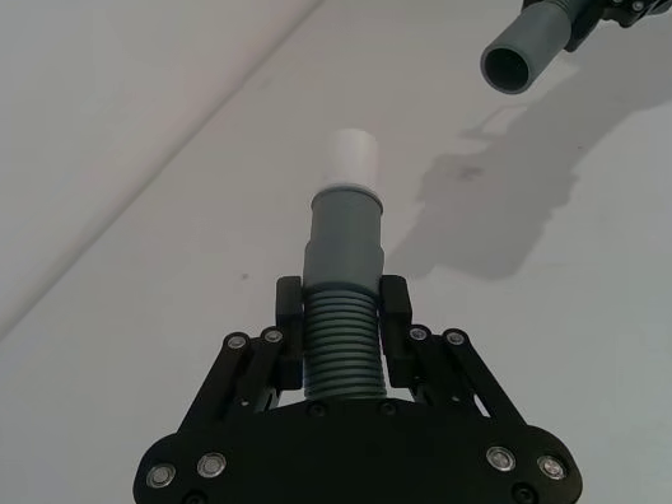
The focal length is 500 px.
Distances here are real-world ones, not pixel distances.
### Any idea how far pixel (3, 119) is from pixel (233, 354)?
35.1 cm

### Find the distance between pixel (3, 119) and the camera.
37.8 cm

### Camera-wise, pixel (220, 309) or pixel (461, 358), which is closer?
pixel (461, 358)

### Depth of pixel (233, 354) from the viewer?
14.8 cm

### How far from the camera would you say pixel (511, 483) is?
10.5 cm

